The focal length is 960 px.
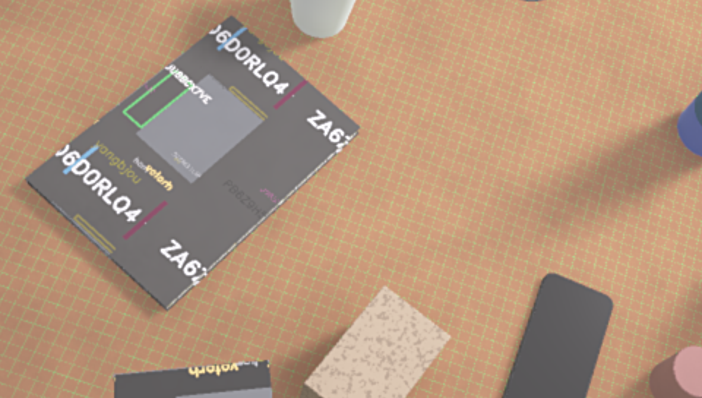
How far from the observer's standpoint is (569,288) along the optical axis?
0.854 m

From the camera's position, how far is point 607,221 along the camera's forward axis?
2.935 feet

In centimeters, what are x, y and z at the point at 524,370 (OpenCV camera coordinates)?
(15.1, 15.0, 81.8)

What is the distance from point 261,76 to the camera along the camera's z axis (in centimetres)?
89.9

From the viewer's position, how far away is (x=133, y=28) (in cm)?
91.8

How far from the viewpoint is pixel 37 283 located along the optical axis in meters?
0.813

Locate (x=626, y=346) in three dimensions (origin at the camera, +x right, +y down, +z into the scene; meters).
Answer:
(0.250, 0.134, 0.847)

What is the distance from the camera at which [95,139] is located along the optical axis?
2.809 feet

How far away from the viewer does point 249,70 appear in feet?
2.954

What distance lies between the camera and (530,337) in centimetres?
83.1

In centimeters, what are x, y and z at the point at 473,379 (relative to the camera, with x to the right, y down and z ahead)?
(10.6, 15.7, 81.9)

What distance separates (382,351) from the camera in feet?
2.420
